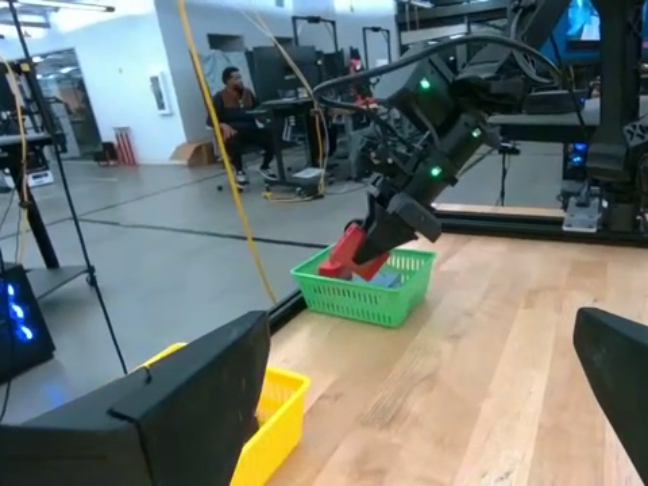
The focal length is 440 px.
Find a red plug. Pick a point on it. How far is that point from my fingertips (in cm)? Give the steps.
Where the fingertips would meet: at (420, 324), depth ≈ 11.0 cm
Red plug: at (339, 267), depth ≈ 54.0 cm
Ahead = object depth - fingertip depth = 54.0 - 11.0 = 43.0 cm
Right of the fingertips ≈ -6.0 cm
Down from the fingertips ≈ 0.6 cm
Total distance = √(ahead² + right² + down²) = √(43.0² + (-6.0)² + 0.6²) = 43.4 cm
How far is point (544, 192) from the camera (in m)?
3.44
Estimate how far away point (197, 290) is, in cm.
266.5
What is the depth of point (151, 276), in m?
2.94
